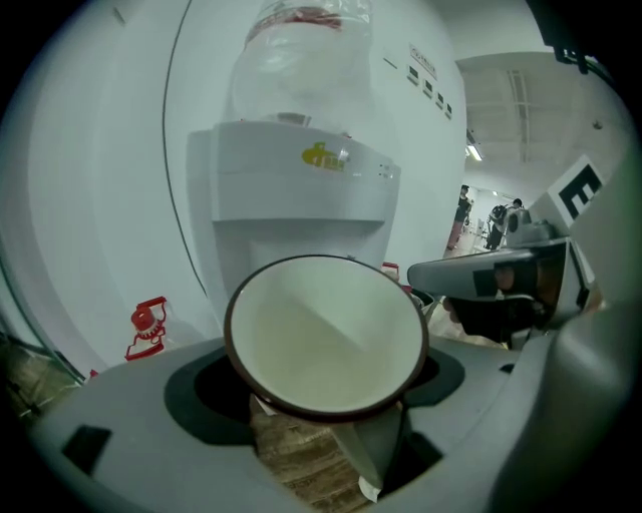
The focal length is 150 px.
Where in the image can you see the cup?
(323,336)

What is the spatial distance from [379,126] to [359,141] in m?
0.129

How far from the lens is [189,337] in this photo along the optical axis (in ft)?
1.168

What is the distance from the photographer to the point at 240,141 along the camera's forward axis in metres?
0.115

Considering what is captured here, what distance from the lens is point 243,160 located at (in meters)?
0.124

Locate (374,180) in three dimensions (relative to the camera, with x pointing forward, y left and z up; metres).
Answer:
(0.197, -0.076, 0.109)

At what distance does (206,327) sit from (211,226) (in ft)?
1.650

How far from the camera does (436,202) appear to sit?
80.3 cm

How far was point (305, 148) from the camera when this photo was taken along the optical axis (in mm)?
143

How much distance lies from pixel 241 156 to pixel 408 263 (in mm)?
1000

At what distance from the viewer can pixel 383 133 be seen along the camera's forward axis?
1.530ft

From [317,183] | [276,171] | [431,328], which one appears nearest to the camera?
[276,171]

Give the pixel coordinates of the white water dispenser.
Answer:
(299, 200)

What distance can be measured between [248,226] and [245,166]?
0.069 metres

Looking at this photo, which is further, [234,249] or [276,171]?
[234,249]

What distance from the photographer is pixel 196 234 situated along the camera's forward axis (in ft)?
0.435

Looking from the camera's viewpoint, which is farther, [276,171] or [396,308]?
[276,171]

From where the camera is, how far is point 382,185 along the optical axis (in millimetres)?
206

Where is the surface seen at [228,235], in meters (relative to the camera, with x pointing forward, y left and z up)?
(0.154, 0.105, 0.023)
